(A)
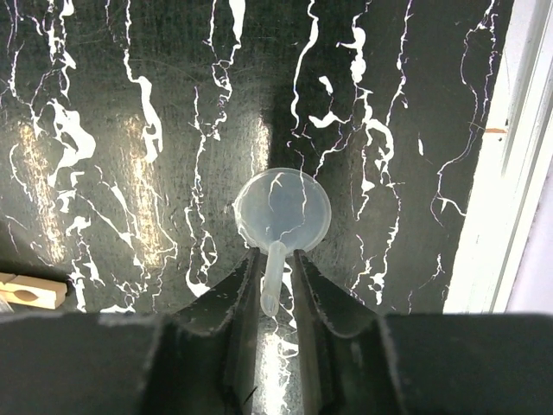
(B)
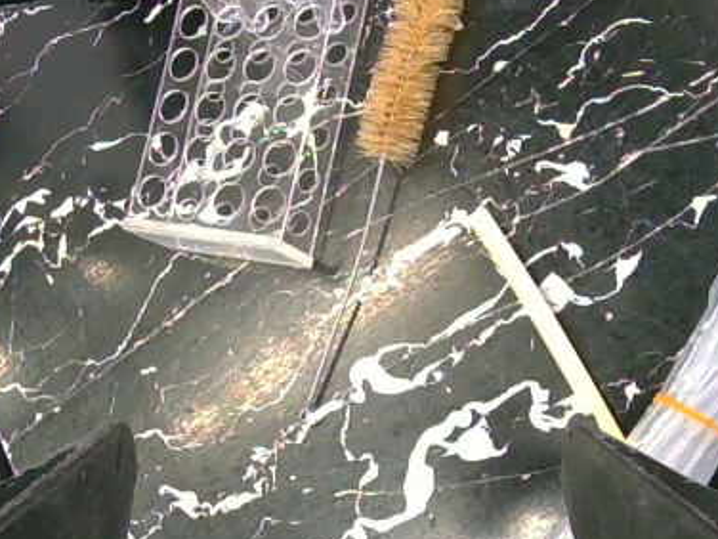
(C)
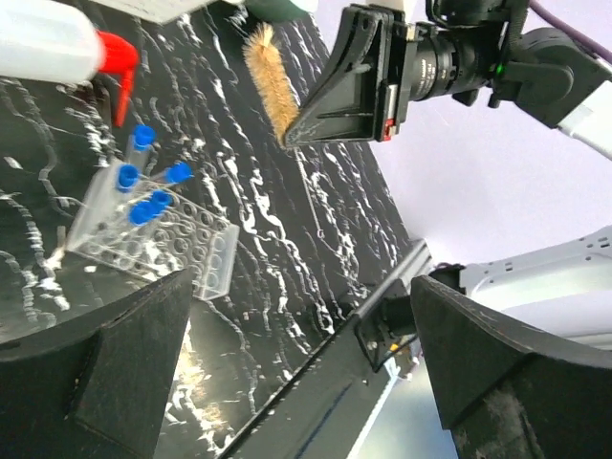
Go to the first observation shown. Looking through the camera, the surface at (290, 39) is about 19.0 cm away.
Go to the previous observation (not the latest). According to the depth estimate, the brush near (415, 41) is 30.7 cm from the camera.
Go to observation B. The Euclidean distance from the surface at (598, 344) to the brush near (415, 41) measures 13.9 cm.
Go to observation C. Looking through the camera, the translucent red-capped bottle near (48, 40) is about 27.4 cm away.
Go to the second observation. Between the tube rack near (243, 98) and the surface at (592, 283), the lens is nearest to the surface at (592, 283).
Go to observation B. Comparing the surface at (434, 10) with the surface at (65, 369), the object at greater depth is the surface at (65, 369).
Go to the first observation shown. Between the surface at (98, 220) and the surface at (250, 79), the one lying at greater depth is the surface at (98, 220).
